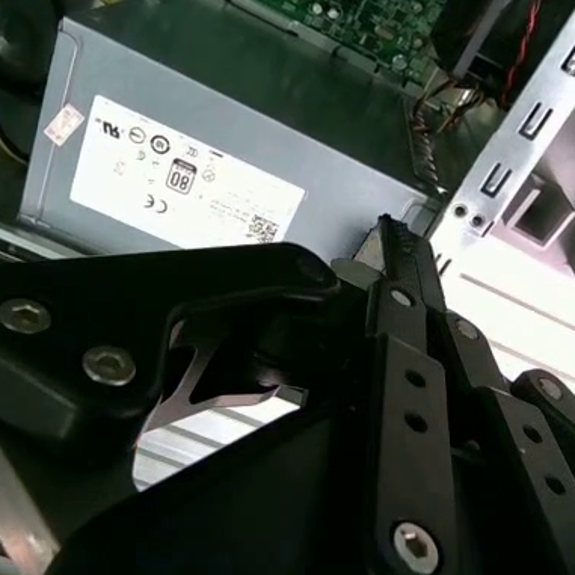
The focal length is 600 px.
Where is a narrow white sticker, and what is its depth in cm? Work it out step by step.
Location: (150, 177)
Endpoints: (83, 146), (283, 238)
Apparent size = sqrt((283 - 83)^2 + (238 - 146)^2) = 220 px
True size ≈ 7.7 cm
Depth = focal length * true size / apparent size = 600 * 7.7 / 220 = 21.0 cm
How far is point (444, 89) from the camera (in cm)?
28.5
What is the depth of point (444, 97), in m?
0.288
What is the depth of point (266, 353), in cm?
10.7
